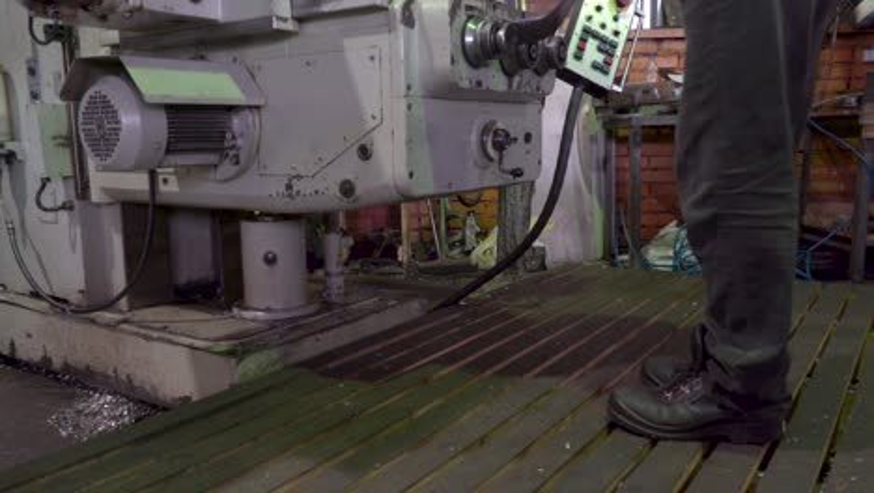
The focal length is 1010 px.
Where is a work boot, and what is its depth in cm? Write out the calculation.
Pixel: (693, 413)
Endpoints: (609, 404), (781, 422)
Size in pixels = sqrt((781 - 609)^2 + (422 - 404)^2) = 173 px
Real size ≈ 30.9 cm
Distance from the camera = focal length * real size / size in pixels = 1010 * 30.9 / 173 = 180.4 cm
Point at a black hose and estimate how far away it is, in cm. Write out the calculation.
Pixel: (542, 215)
Endpoints: (454, 305), (583, 90)
Size in pixels = sqrt((583 - 454)^2 + (305 - 90)^2) = 251 px
Real size ≈ 62.6 cm
Distance from the camera = focal length * real size / size in pixels = 1010 * 62.6 / 251 = 251.9 cm
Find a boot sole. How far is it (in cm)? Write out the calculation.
Pixel: (710, 432)
Endpoints: (611, 421), (783, 430)
Size in pixels = sqrt((783 - 611)^2 + (430 - 421)^2) = 172 px
Real size ≈ 30.2 cm
Distance from the camera = focal length * real size / size in pixels = 1010 * 30.2 / 172 = 177.3 cm
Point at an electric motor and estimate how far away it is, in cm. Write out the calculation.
Pixel: (159, 131)
Endpoints: (79, 120), (253, 142)
Size in pixels = sqrt((253 - 79)^2 + (142 - 120)^2) = 175 px
Real size ≈ 37.4 cm
Distance from the camera = focal length * real size / size in pixels = 1010 * 37.4 / 175 = 215.9 cm
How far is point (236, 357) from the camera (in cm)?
220.6
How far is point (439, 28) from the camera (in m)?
2.086
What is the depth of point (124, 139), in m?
2.092
